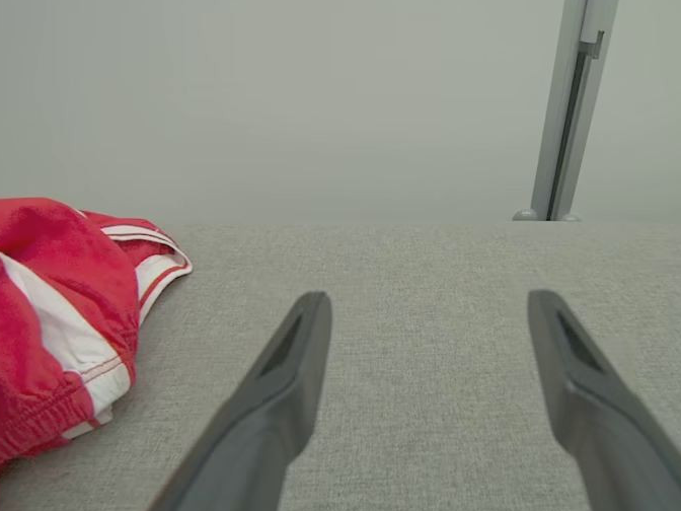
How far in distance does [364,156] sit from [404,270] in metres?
0.42

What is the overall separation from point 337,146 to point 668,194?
1.685ft

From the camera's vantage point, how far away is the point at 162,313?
331mm

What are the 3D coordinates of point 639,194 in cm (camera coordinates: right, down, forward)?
(46.1, -9.8, 70.3)

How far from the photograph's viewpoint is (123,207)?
82.9cm

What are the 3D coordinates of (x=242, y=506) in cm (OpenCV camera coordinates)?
(-1.3, 3.3, 6.9)

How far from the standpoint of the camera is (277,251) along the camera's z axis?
1.324 ft

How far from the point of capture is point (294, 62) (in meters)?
0.69

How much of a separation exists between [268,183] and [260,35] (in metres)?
0.20

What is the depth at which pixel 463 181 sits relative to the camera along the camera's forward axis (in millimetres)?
746

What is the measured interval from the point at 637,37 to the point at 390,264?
0.51 metres

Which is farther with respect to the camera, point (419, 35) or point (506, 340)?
point (419, 35)

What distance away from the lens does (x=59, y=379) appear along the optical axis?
22.4 cm

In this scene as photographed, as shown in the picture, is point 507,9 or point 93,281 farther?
point 507,9

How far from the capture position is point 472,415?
9.12 inches

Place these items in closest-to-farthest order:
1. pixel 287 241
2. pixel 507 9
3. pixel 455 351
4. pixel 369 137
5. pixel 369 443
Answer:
pixel 369 443, pixel 455 351, pixel 287 241, pixel 507 9, pixel 369 137

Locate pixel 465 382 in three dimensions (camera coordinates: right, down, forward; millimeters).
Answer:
(64, 66, 250)

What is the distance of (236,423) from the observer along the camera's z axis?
7.8cm

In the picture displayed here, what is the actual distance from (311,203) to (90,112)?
1.052 feet

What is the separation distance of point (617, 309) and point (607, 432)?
271mm

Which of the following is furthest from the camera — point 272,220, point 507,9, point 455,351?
point 272,220

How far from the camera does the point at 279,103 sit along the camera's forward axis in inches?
28.50

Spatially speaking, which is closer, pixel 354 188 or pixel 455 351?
pixel 455 351
